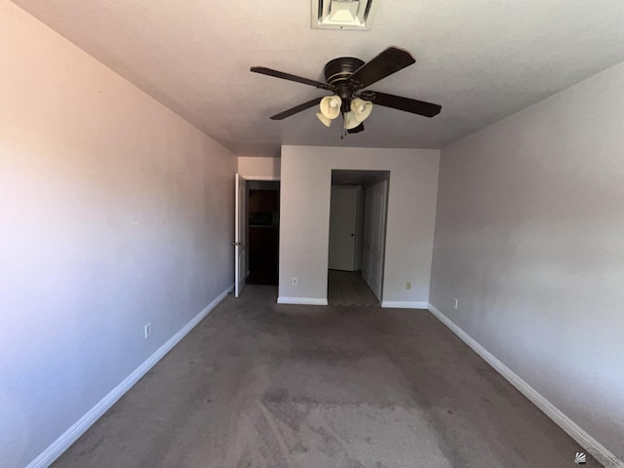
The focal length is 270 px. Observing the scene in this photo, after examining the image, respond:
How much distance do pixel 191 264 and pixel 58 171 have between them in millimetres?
1788

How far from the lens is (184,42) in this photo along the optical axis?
1.50 metres

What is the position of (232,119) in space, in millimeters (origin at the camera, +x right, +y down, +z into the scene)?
(-811, -1169, 2760)

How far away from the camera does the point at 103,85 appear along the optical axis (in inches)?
70.1

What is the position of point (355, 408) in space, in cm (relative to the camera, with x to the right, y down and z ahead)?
(32, 128, 199)

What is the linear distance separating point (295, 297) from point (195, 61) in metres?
3.25

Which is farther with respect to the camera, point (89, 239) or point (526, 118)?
point (526, 118)

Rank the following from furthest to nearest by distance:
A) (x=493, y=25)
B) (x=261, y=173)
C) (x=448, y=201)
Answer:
(x=261, y=173), (x=448, y=201), (x=493, y=25)

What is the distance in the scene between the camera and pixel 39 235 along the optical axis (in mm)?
1408

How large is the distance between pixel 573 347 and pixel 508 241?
940 millimetres

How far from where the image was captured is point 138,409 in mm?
1911

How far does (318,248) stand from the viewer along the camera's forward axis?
13.3 ft

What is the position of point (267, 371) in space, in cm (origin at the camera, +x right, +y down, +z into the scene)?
(-39, 123, 240)

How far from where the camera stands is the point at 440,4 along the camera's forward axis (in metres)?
1.19

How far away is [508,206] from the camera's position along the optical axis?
246 centimetres

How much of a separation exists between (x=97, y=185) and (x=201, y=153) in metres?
1.66

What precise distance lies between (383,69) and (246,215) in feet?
13.8

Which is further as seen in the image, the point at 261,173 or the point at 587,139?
the point at 261,173

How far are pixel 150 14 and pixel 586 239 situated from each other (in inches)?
111

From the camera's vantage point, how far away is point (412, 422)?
187 centimetres

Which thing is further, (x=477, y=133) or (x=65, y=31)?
(x=477, y=133)

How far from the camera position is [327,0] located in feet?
3.91

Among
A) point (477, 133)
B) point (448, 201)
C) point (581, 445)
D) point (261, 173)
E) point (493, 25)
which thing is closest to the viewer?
point (493, 25)
